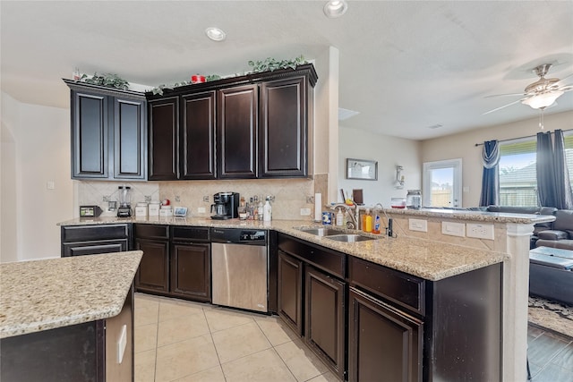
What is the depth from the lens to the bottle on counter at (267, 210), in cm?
286.2
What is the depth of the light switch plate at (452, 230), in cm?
164.5
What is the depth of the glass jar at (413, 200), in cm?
205.7
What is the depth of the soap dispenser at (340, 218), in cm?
235.9
